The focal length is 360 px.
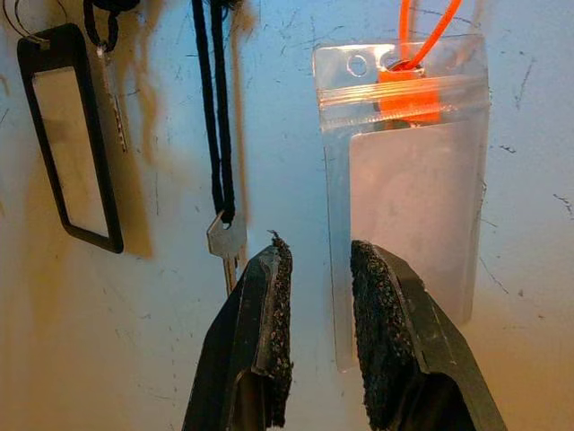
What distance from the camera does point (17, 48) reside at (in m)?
0.189

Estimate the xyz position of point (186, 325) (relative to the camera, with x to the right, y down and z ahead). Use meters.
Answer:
(-0.059, 0.066, 0.210)

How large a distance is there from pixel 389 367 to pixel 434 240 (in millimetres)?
60

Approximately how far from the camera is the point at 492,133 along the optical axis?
0.111 metres

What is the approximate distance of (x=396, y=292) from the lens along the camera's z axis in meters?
0.080

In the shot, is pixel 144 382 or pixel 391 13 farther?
pixel 144 382

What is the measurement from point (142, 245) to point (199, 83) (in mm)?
101

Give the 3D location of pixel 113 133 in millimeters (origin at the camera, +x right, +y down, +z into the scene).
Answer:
(-90, -40, 187)

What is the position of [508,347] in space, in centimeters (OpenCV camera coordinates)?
(7.7, 4.8, 12.7)

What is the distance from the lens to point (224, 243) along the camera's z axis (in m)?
0.162

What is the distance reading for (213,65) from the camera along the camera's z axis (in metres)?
0.145

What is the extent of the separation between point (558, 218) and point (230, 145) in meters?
0.119

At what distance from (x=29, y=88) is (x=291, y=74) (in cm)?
15.3

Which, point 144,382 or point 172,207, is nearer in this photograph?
point 172,207

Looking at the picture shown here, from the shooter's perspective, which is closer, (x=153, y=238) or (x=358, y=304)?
(x=358, y=304)

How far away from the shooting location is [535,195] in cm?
11.2

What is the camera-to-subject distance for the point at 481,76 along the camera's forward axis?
0.108 m

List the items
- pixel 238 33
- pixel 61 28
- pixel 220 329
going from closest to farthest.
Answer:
pixel 220 329 → pixel 238 33 → pixel 61 28

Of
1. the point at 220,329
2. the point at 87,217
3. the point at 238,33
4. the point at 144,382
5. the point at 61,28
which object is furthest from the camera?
the point at 144,382

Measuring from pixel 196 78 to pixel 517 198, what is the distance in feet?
0.419

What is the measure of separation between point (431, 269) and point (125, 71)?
15.9 centimetres

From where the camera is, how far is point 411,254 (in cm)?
12.3

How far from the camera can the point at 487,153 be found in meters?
0.113
